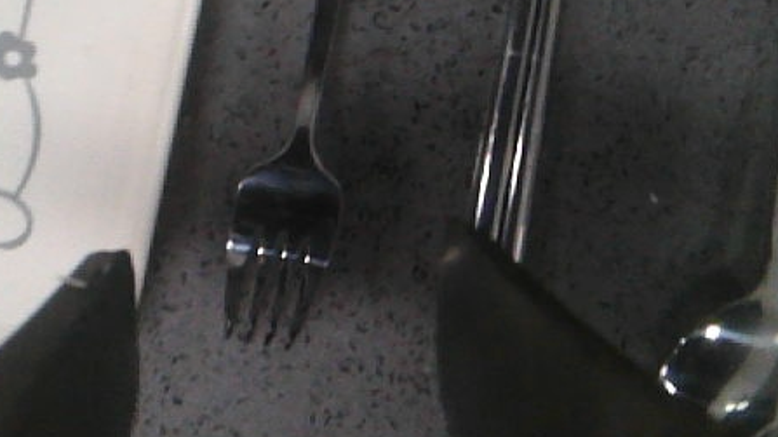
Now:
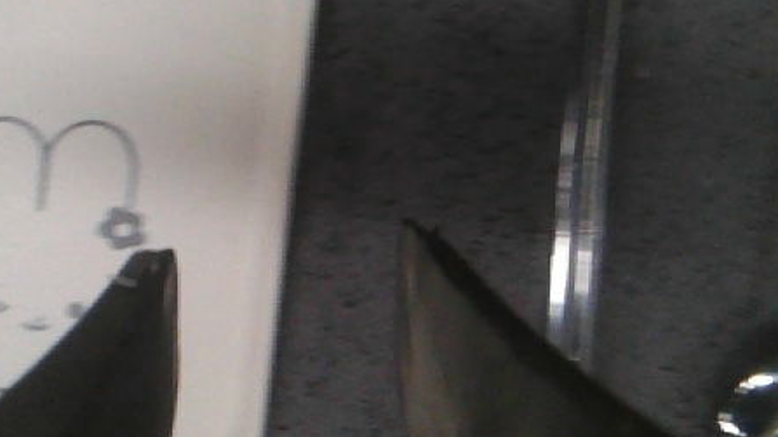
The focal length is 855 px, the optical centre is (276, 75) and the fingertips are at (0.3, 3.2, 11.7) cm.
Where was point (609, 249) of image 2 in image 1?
[549, 155]
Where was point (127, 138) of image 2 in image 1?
out of view
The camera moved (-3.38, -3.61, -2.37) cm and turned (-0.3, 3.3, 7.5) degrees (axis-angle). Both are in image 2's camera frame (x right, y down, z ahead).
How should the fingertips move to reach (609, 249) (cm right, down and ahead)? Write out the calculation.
Same point in image 1: (549, 155)
Lens distortion: small
With the camera's turn undone = (549, 155) rotated by (0.3, -3.3, -7.5) degrees = (503, 117)
Shift in y = 117 - 249 = -132 px
Pixels from centre = 117 - 75 = 42 px
Depth = (focal length * move down - pixels from centre * move ahead) / shift = (855 * (-3.61) - 42 * (-2.37)) / (-132) = (-3086.55 - (-99.54)) / (-132) = -2987.01 / (-132) = 22.6 cm
Right of the camera = (x - centre x) * depth / focal length = (609 - 276) * 22.6 / 855 = 8.8 cm
Down from the camera = (y - centre y) * depth / focal length = (249 - 75) * 22.6 / 855 = 4.6 cm
Offset = (right, down, depth) - fingertips = (8.8, 4.6, 22.6) - (0.3, 3.2, 11.7) = (8.5, 1.4, 10.9) cm
Between the fingers? no
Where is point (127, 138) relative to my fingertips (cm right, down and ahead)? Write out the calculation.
Same point in image 1: out of view, so can't triangulate
Depth ~ 22.0 cm
Right of the camera = (x - centre x) * depth / focal length = (127 - 276) * 22.0 / 855 = -3.8 cm
Down from the camera = (y - centre y) * depth / focal length = (138 - 75) * 22.0 / 855 = 1.6 cm
Offset = (right, down, depth) - fingertips = (-3.8, 1.6, 22.0) - (0.3, 3.2, 11.7) = (-4.1, -1.6, 10.3) cm
Between the fingers? no
